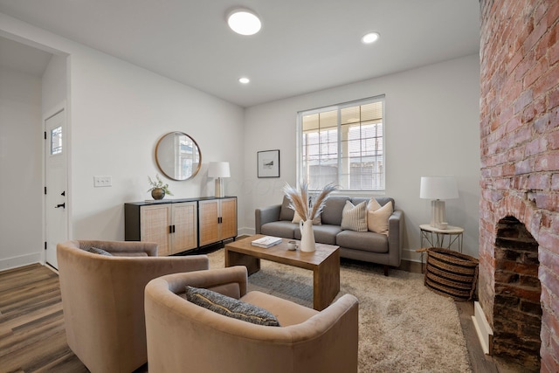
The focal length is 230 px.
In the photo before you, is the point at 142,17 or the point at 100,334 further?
the point at 142,17

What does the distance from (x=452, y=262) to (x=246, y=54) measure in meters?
3.14

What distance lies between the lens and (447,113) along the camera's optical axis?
2.96 metres

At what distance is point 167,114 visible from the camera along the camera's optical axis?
3420 mm

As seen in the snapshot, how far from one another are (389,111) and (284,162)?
190cm

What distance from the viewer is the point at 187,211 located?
128 inches

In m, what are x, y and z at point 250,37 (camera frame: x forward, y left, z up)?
(2.46, 0.31, 1.59)

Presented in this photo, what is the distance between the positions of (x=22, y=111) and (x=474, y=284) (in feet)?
18.5

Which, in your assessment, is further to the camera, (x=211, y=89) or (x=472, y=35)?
(x=211, y=89)

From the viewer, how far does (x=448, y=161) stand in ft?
9.71

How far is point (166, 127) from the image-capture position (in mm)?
3416

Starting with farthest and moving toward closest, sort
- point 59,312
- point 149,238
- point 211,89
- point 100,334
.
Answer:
point 211,89
point 149,238
point 59,312
point 100,334

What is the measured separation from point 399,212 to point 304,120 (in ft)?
7.40

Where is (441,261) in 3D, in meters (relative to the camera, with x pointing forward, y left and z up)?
(2.23, -1.58, -0.73)

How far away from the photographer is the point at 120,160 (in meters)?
2.91

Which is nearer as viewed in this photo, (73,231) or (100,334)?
(100,334)

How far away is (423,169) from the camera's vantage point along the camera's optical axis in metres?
3.12

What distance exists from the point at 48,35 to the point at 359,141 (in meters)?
3.95

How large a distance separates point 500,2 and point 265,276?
2.95 metres

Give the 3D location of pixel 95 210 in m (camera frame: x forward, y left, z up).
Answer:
(2.68, 2.15, -0.29)

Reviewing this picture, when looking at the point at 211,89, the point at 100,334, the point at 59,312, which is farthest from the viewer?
the point at 211,89

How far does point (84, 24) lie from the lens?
88.9 inches

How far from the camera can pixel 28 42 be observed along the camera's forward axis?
227 cm
